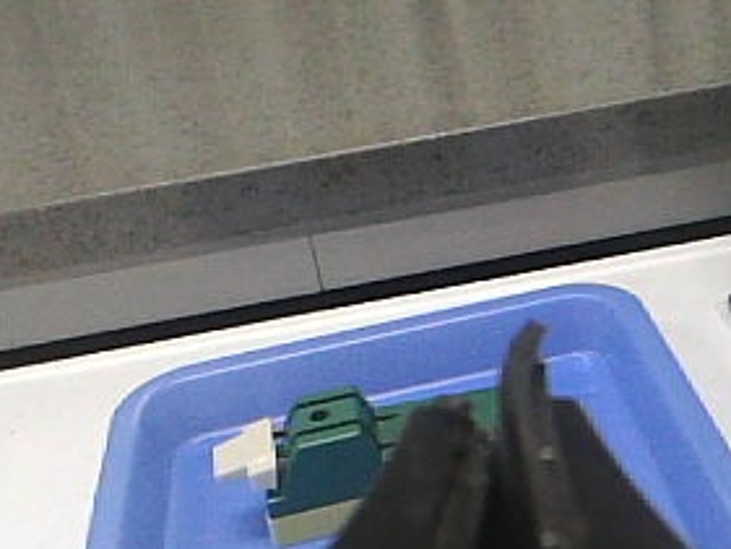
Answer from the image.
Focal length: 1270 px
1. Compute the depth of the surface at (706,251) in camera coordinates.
About 723 millimetres
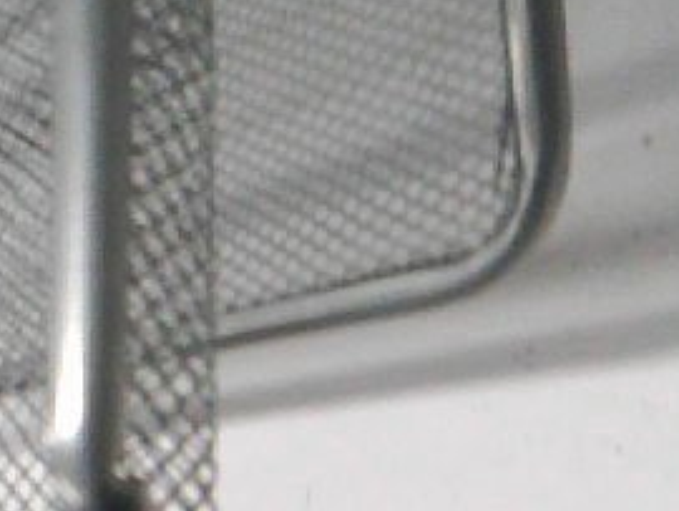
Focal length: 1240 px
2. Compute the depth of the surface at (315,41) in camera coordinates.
About 249 millimetres
